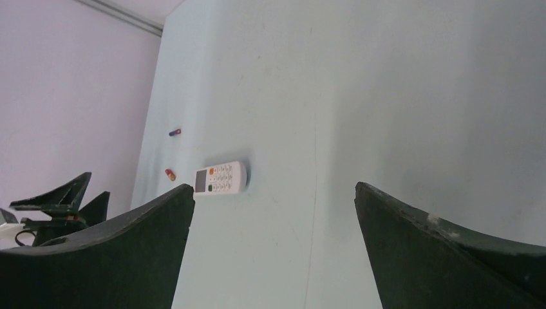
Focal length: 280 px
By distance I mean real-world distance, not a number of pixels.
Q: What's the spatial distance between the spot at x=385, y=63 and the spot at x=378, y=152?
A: Around 8.8 centimeters
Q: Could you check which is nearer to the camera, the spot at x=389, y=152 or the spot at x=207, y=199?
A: The spot at x=389, y=152
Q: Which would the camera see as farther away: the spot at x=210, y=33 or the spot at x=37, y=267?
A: The spot at x=210, y=33
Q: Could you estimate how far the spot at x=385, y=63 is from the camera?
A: Around 26.8 centimeters
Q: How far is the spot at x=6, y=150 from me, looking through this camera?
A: Around 67.3 centimeters
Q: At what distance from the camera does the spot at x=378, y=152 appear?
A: Around 26.0 centimeters
